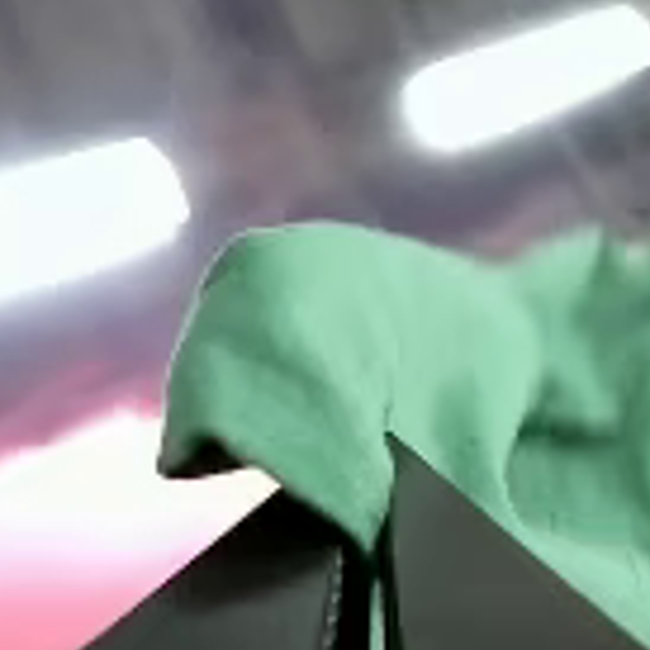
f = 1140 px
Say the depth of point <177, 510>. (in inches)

21.2 in

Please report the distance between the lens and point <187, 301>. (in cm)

56.7 cm

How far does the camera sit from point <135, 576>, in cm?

52.1 cm

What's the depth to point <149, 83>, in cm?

58.3 cm

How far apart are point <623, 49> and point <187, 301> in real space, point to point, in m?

0.424 m

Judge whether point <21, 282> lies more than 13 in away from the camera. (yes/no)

yes

